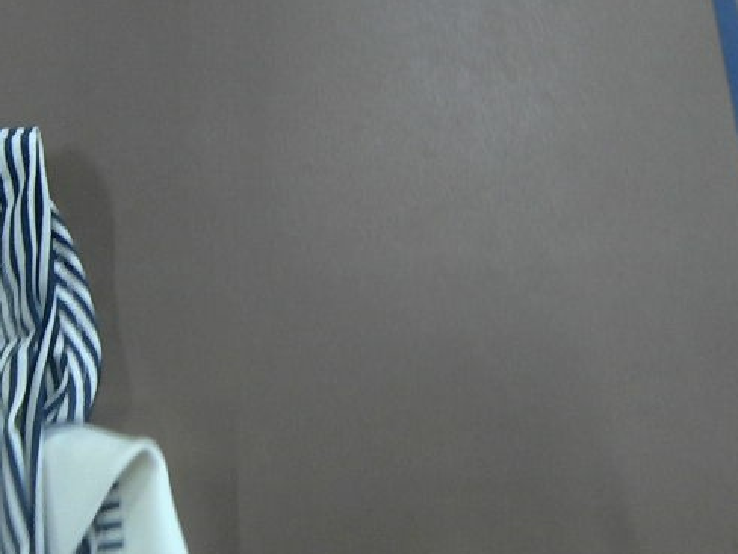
Is the point at (18, 519) farther from the camera than the point at (357, 212)? True or false?

False

Report the depth value at the point at (605, 203).

About 10.9 inches

What is the direct line distance between the point at (605, 203) and the point at (18, 519)?

About 9.5 inches

